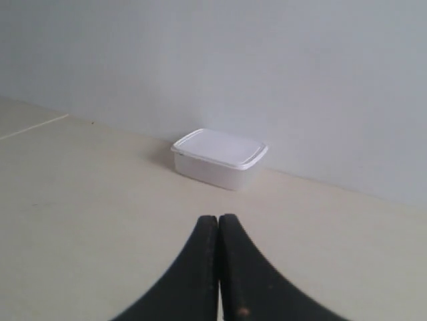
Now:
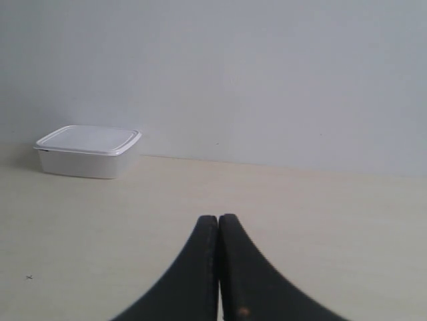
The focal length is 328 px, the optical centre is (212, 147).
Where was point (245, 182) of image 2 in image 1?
[381, 222]
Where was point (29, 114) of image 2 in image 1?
[167, 114]
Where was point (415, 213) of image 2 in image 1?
out of view
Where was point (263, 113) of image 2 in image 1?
[415, 146]
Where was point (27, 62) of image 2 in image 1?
[173, 68]
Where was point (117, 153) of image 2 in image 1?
[244, 167]
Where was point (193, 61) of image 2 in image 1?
[338, 81]
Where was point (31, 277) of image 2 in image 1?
hidden
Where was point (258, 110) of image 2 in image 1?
[409, 142]
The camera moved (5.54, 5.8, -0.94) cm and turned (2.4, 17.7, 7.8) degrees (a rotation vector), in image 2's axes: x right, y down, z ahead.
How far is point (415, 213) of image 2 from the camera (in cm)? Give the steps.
Same point in image 1: out of view, so can't triangulate
Depth: about 55.2 cm
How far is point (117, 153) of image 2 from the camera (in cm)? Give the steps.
Same point in image 1: (244, 167)
Lens distortion: small
With the camera's turn undone = (244, 167) rotated by (-2.4, -17.7, -7.8) degrees = (145, 184)
Disparity in y = 184 - 153 = 31 px
Pixels from centre = 184 - 147 = 37 px
Depth = (focal length * move down - pixels from centre * move ahead) / disparity = (328 * 5.8 - 37 * (-0.94)) / 31 = (1902.4 - (-34.78)) / 31 = 1937.18 / 31 = 62.5 cm
